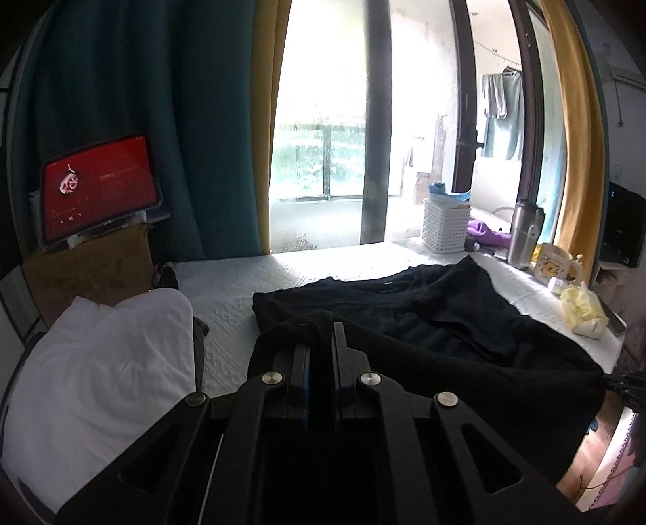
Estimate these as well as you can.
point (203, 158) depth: 375 mm
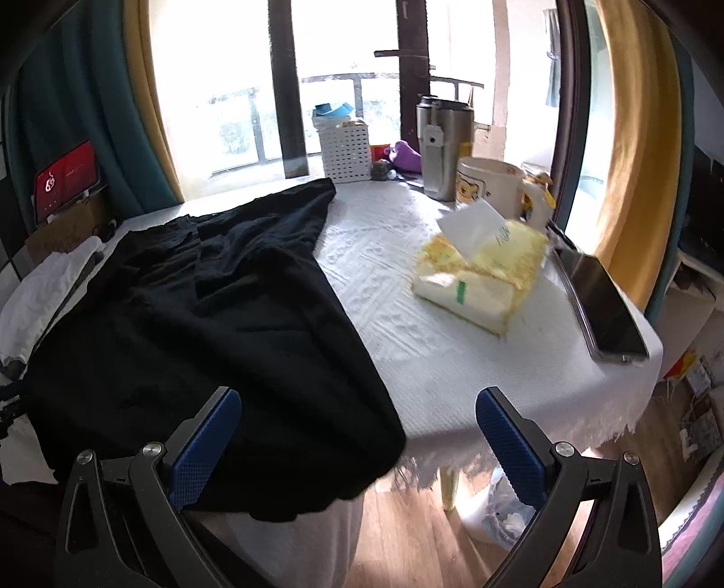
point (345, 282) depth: 273 mm
